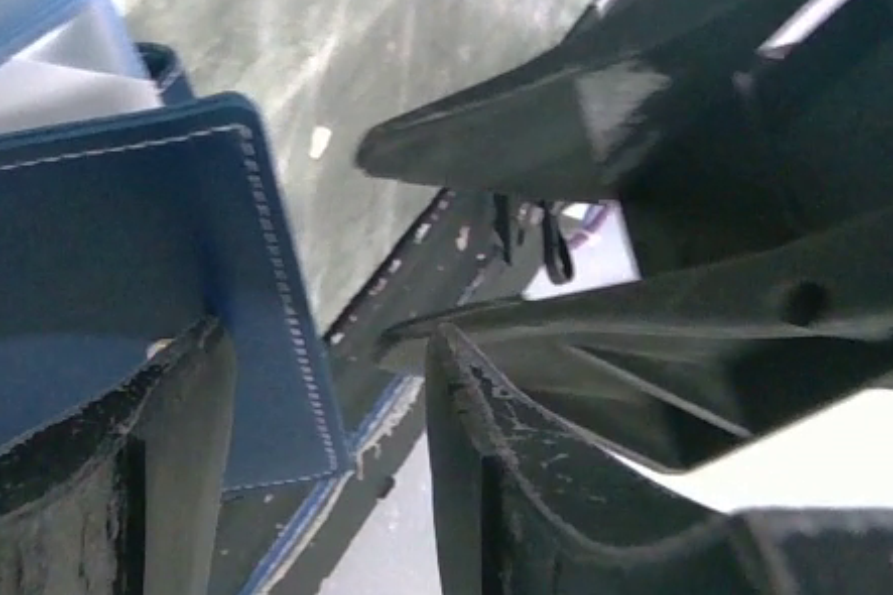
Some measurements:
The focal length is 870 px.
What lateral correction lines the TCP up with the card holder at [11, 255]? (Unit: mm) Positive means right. -46
